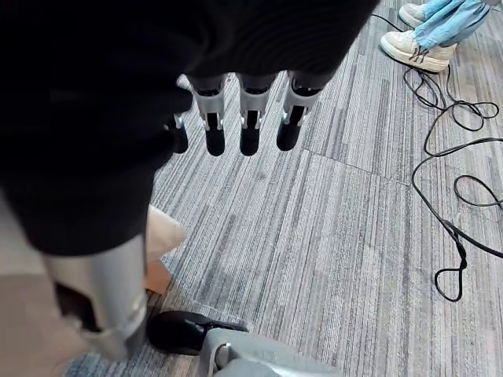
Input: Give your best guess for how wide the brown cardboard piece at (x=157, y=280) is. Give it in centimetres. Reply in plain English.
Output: The width across the brown cardboard piece at (x=157, y=280) works out to 6.3 cm.
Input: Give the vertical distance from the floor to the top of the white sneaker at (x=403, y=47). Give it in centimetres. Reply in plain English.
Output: Measured up from the floor, the highest point of the white sneaker at (x=403, y=47) is at 54.7 cm.
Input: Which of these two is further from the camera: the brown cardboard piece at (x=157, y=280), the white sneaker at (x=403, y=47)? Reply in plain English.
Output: Of the two, the brown cardboard piece at (x=157, y=280) and the white sneaker at (x=403, y=47), the farther is the brown cardboard piece.
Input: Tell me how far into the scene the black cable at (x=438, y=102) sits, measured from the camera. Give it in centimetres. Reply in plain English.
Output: The image puts the black cable at (x=438, y=102) at a depth of 5.3 cm.
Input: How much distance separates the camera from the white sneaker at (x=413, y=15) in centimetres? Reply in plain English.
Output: The distance between the lens and the white sneaker at (x=413, y=15) is 4.8 cm.
